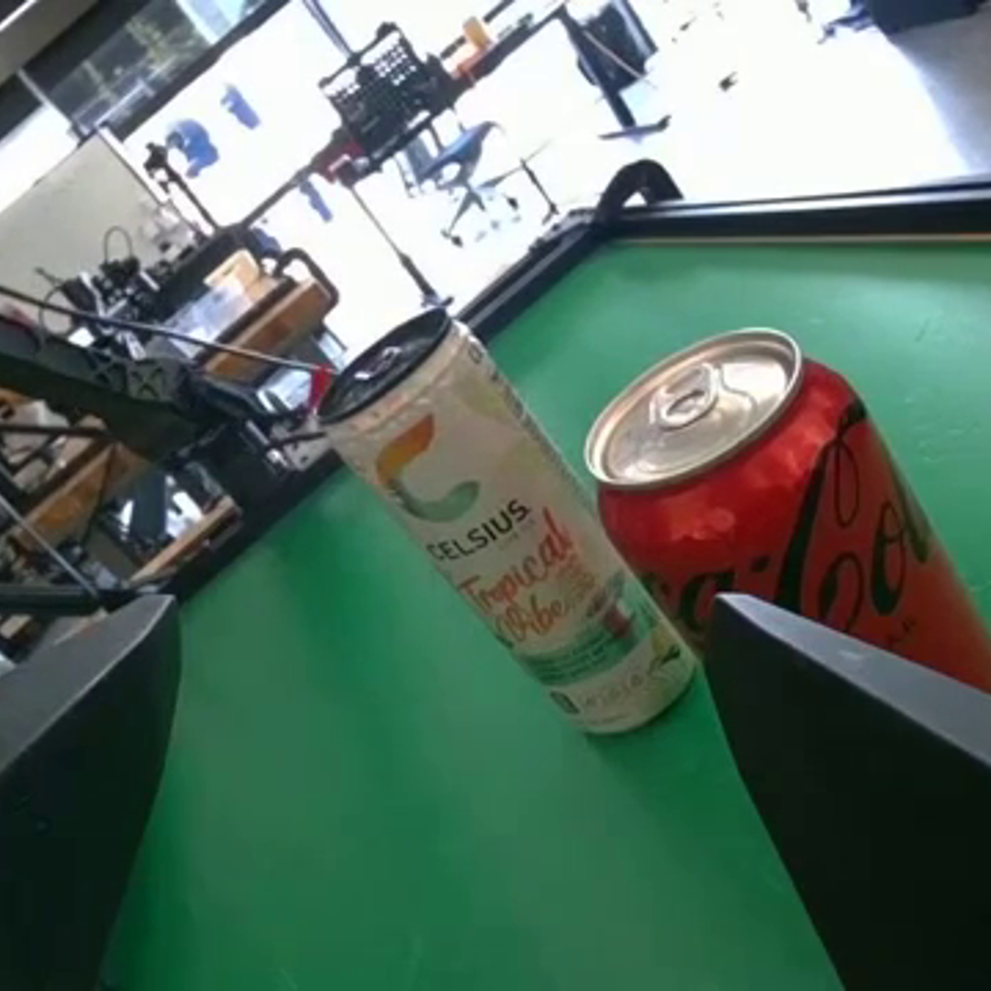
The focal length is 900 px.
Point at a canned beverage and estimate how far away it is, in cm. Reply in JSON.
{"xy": [430, 430], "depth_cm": 26.9}
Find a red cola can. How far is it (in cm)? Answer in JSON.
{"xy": [761, 507], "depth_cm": 18.9}
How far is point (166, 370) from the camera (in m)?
0.693
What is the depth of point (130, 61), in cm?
361.3
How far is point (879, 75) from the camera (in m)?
2.782
